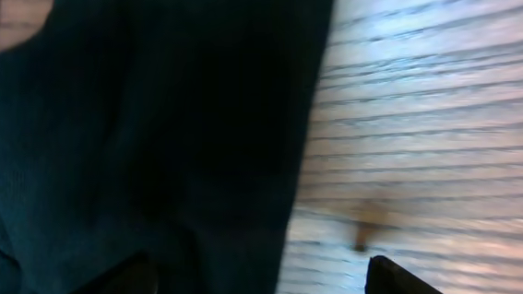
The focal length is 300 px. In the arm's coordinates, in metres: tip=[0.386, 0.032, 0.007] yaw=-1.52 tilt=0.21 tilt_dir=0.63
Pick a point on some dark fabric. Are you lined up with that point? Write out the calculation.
Dark fabric: at (136, 113)
Going straight down, the gripper lands at: (263, 245)
Offset right in the picture ≈ -0.043 m
Offset up in the picture ≈ 0.046 m
Picture right, in the arm's axes = (cos(yaw), sin(yaw)) = (cos(-1.52), sin(-1.52)) = (0.051, -0.999)
Picture up, in the arm's axes = (-sin(yaw), cos(yaw)) = (0.999, 0.051)
Move = offset right × picture right + offset up × picture up = -0.043 × (0.051, -0.999) + 0.046 × (0.999, 0.051) = (0.044, 0.045) m
New position = tip + move = (0.386, 0.032) + (0.044, 0.045) = (0.430, 0.077) m
Distance to move = √(0.044² + 0.045²) = 0.063 m
Lined up (within 0.02 m)? 0.063 ≥ 0.02, so no
